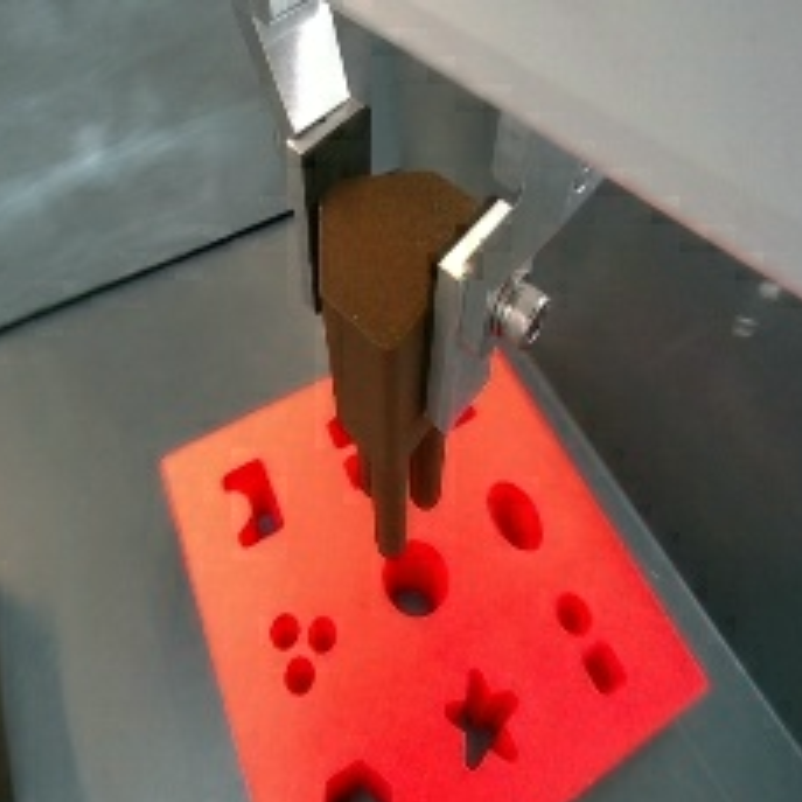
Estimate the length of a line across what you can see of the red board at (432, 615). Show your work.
True size ≈ 22.6 cm
Edge pixels: (228, 712), (611, 530)
Size in the image = √((611 − 228)² + (712 − 530)²) = 424 px
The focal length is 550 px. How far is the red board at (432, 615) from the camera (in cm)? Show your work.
Depth = focal length × true size / size in the image = 550 × 22.6 / 424 = 29.3 cm
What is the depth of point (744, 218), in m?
0.062
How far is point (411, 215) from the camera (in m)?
0.128
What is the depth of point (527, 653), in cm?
28.6
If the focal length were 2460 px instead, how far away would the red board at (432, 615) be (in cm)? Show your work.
Depth = focal length × true size / size in the image = 2460 × 22.6 / 424 = 131.1 cm
